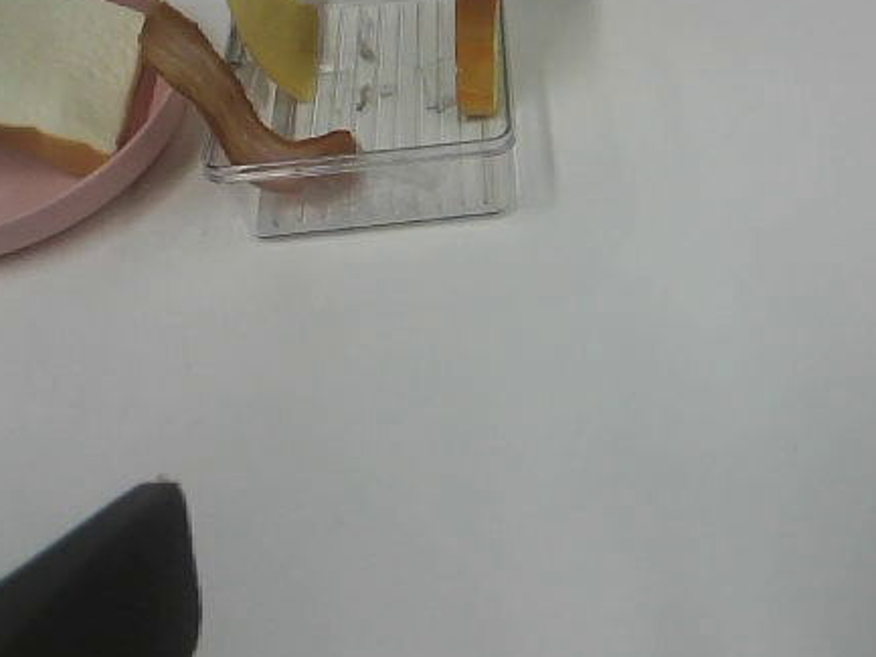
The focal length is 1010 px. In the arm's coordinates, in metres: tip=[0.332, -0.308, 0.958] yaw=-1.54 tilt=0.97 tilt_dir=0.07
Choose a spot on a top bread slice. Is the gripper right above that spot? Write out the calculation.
Top bread slice: pixel (41, 79)
Going straight down, the gripper lands: below the picture
Gap right in the picture ≈ -0.235 m
Gap up in the picture ≈ 0.300 m
Picture right, in the arm's axes = (cos(yaw), sin(yaw)) = (cos(-1.54), sin(-1.54)) = (0.031, -1.000)
Picture up, in the arm's axes = (-sin(yaw), cos(yaw)) = (1.000, 0.031)
Move = gap right × picture right + gap up × picture up = -0.235 × (0.031, -1.000) + 0.300 × (1.000, 0.031) = (0.293, 0.244) m
Goal = tip + move = (0.332, -0.308) + (0.293, 0.244) = (0.625, -0.064) m
Distance to move = √(0.293² + 0.244²) = 0.381 m
Lined up (within 0.02 m)? 0.381 ≥ 0.02, so no
